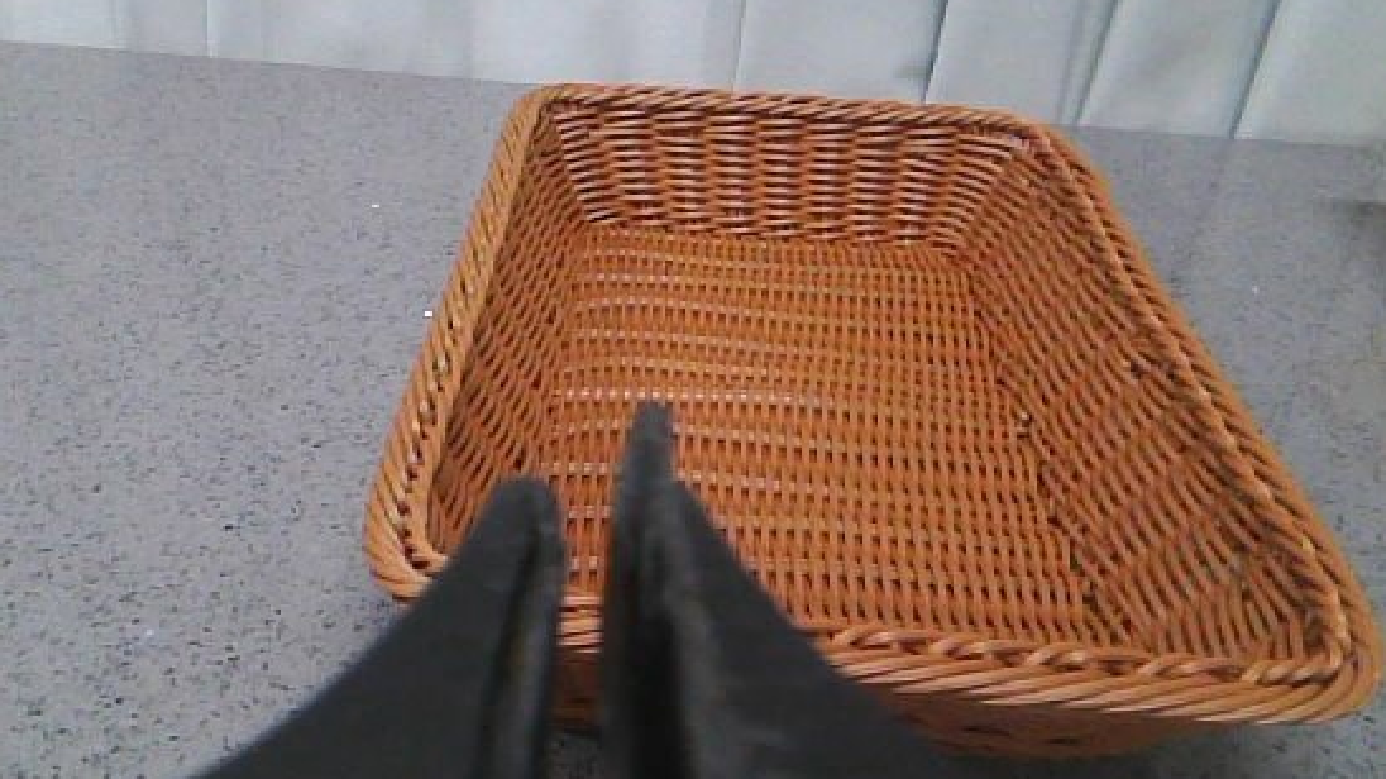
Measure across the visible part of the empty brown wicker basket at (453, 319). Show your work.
Actual span ≈ 24.3 cm
Edges: (408, 385), (1274, 451)
Apparent span = √((1274 - 408)² + (451 - 385)²) = 869 px
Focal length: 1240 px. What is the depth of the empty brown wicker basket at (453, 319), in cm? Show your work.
Distance = focal length · actual span / apparent span = 1240 · 24.3 / 869 = 34.7 cm
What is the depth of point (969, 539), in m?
0.394
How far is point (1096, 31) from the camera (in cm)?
72.6
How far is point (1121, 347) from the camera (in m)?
0.417
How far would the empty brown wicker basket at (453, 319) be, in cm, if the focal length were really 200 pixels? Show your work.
Distance = focal length · actual span / apparent span = 200 · 24.3 / 869 = 5.6 cm
